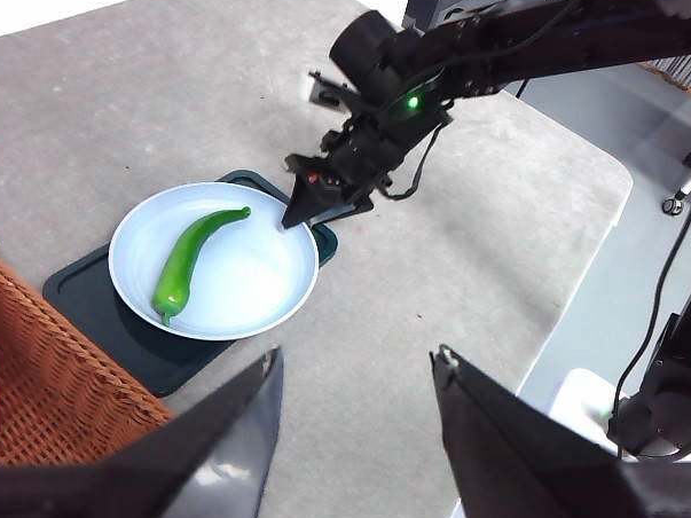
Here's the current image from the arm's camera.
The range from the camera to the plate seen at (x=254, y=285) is 545 mm.
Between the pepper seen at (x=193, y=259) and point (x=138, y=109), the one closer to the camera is the pepper seen at (x=193, y=259).
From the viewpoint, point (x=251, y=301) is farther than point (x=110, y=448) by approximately 123 mm.
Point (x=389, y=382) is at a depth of 512 mm.
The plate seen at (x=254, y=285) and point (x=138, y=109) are 310 mm apart.
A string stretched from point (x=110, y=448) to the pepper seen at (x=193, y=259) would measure 194 mm.
